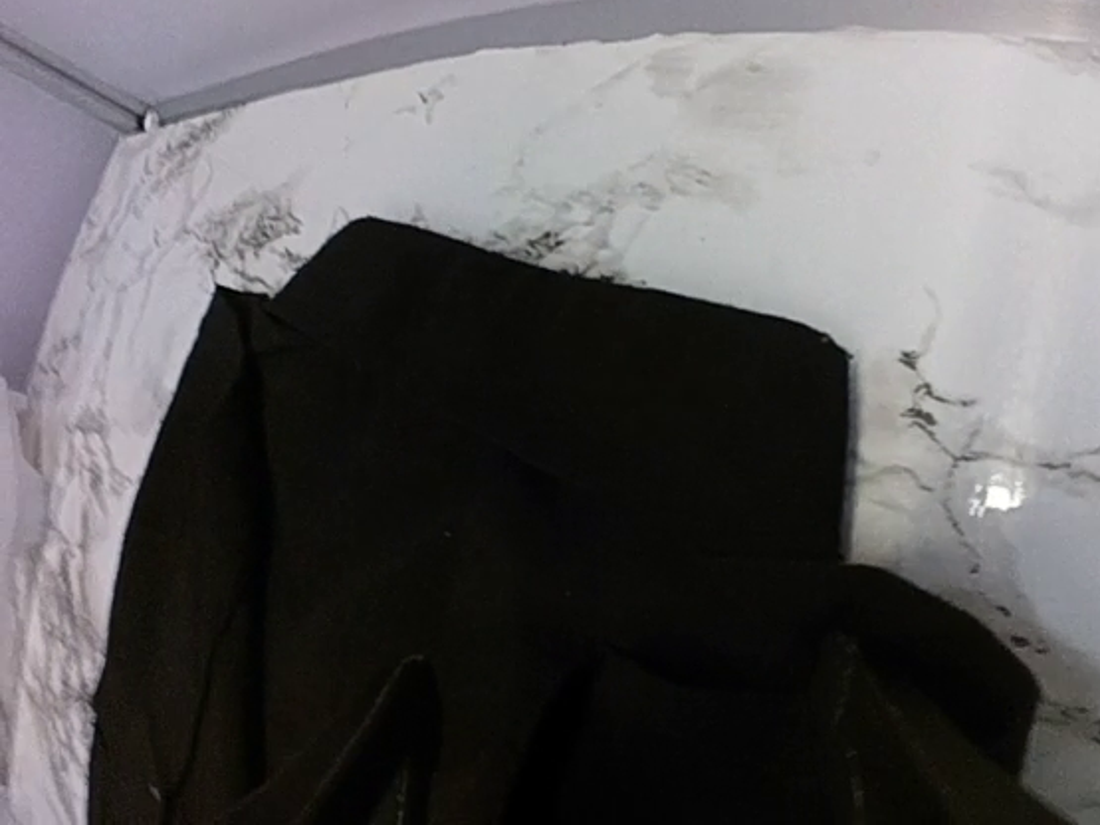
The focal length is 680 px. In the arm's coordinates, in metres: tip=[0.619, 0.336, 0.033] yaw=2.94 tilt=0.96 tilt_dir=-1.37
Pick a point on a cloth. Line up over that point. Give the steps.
Cloth: pixel (482, 542)
Spot straight below the gripper: (668, 681)
Error right in the image ~ -0.041 m
Error up in the image ~ 0.026 m
Image right, in the arm's axes = (cos(yaw), sin(yaw)) = (cos(2.94), sin(2.94)) = (-0.980, 0.200)
Image up, in the arm's axes = (-sin(yaw), cos(yaw)) = (-0.200, -0.980)
Move = error right * image right + error up * image up = -0.041 * (-0.980, 0.200) + 0.026 * (-0.200, -0.980) = (0.035, -0.034) m
New position = tip + move = (0.619, 0.336) + (0.035, -0.034) = (0.654, 0.302) m
Length of the move = sqrt(0.035**2 + (-0.034)**2) = 0.049 m
Lined up to begin with (within 0.02 m)? 0.049 >= 0.02, so no
